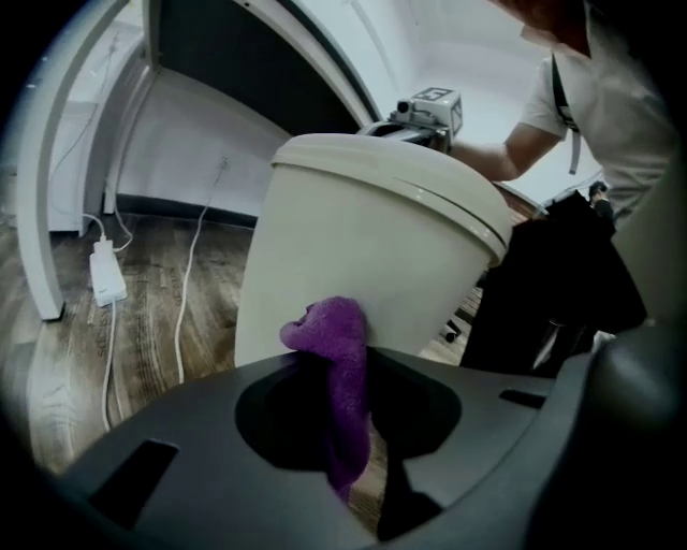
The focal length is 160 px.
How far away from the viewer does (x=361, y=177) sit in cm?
9.8

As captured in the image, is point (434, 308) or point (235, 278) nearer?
point (434, 308)

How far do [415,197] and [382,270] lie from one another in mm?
47

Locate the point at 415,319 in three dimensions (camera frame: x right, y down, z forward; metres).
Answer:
(0.044, 0.031, 0.092)

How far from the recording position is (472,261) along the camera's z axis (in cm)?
7.8

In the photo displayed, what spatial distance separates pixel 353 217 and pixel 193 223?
1075 millimetres

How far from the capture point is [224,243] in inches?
27.90

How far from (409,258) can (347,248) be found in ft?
0.139

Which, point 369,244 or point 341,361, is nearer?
point 341,361

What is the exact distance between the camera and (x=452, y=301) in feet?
0.285

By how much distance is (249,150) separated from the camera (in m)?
0.794

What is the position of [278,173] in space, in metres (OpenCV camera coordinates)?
(-0.071, -0.105, 0.156)

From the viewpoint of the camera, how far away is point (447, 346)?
772mm

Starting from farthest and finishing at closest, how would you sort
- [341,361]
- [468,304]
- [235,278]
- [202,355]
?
[468,304] > [235,278] > [202,355] > [341,361]

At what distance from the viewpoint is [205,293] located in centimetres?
38.9

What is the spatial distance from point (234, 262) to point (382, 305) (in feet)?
2.300

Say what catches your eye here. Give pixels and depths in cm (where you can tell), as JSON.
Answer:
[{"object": "purple cloth", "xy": [335, 338]}, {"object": "trash bin", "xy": [355, 237], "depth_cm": 10.8}]

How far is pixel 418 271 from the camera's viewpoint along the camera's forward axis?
0.292 feet
